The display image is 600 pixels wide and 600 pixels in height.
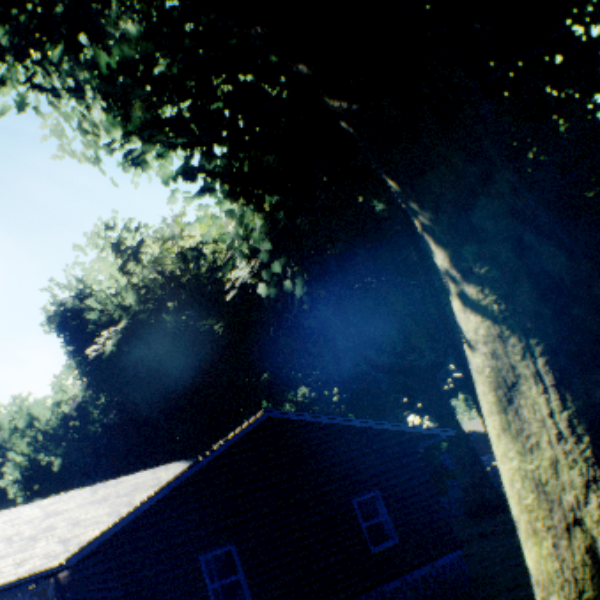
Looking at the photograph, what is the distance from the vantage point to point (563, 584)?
8520 millimetres

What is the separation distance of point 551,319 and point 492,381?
1.44 meters

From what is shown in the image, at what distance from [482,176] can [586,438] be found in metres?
4.46

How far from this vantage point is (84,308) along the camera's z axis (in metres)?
36.8

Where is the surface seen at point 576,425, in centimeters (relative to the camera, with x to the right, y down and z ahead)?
(387, 183, 841)

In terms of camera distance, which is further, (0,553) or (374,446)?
(374,446)

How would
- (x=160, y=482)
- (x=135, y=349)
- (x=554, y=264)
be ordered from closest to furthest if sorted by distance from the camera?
1. (x=554, y=264)
2. (x=160, y=482)
3. (x=135, y=349)

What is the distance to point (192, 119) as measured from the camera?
1720cm

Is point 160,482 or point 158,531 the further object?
point 160,482

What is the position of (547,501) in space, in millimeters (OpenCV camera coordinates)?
(3692, 3092, 8806)

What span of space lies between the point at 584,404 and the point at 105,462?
32346 millimetres

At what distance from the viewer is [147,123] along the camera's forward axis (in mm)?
18020

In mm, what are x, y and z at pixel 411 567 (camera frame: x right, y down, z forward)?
(3215, 7940, 16591)

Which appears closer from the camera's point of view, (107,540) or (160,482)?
(107,540)

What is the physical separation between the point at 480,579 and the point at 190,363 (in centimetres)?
1858

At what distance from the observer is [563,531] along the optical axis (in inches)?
336

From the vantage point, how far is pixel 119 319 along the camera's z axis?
30078mm

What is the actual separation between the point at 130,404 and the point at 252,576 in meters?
17.2

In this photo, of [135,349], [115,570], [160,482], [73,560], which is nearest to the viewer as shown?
[73,560]

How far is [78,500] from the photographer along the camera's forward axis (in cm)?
1670

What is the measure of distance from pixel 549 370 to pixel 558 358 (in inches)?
8.6

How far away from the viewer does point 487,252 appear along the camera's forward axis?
378 inches

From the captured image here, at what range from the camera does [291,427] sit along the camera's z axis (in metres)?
16.9
